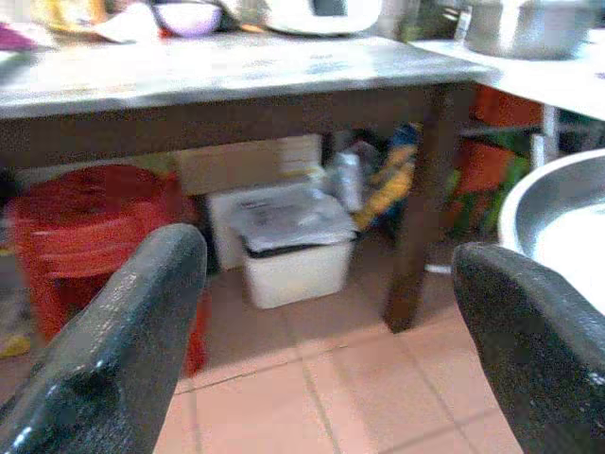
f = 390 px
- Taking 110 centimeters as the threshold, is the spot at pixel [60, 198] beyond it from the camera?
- No.
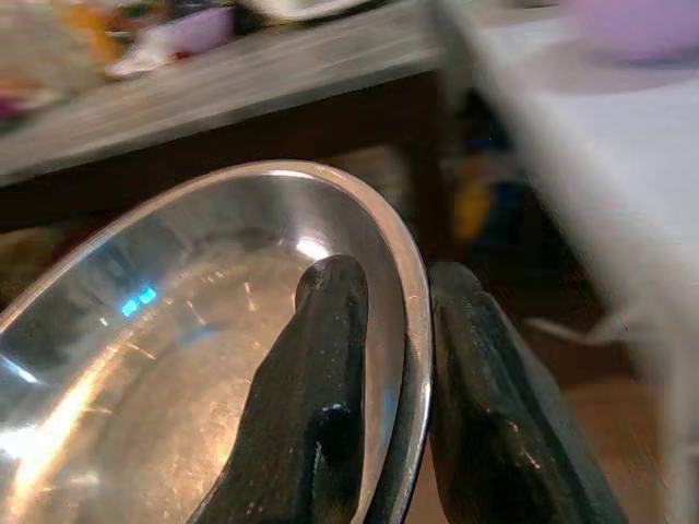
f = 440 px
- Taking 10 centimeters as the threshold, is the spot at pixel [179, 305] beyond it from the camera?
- Yes.
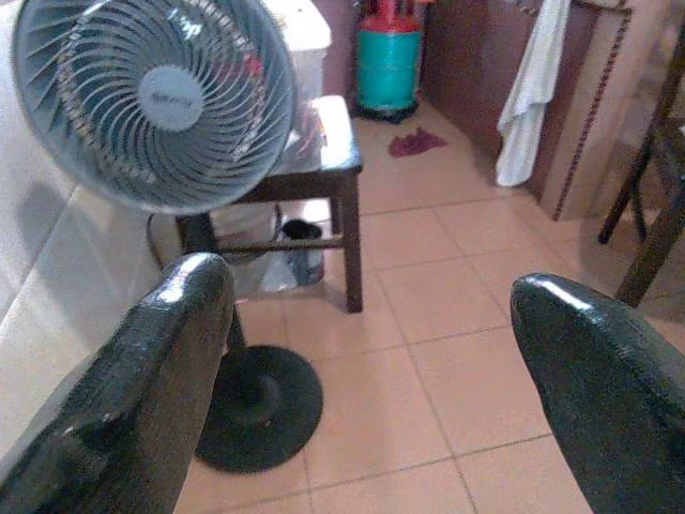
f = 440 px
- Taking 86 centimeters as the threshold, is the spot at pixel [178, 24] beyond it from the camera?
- No.
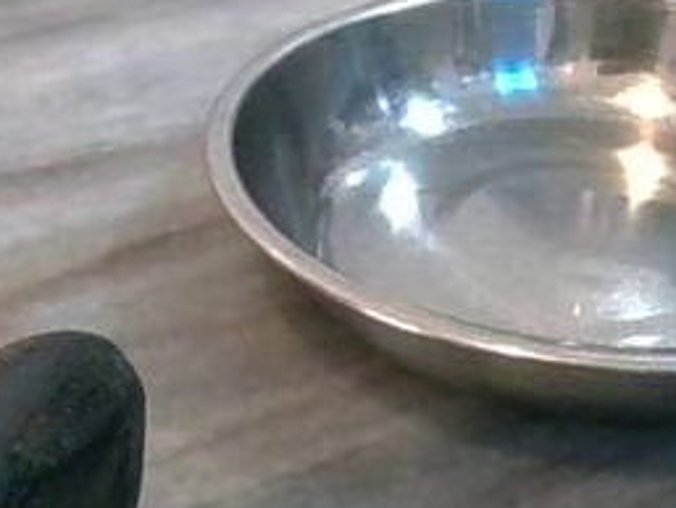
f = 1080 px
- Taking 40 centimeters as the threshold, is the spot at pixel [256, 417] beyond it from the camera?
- No.
